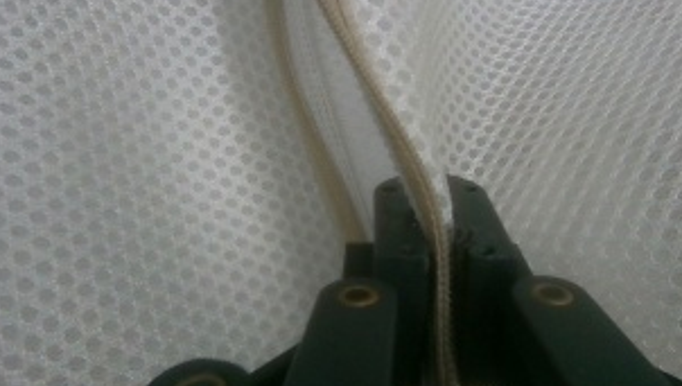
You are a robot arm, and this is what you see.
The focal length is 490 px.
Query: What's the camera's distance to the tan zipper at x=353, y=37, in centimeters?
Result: Depth: 9.1 cm.
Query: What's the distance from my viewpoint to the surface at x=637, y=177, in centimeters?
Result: About 11.9 cm.
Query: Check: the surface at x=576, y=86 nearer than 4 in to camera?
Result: No
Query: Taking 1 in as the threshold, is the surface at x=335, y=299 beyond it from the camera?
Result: Yes
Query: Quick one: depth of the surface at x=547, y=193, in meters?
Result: 0.123 m.
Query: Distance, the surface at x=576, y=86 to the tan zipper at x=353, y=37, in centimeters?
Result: I'd say 9.0 cm.
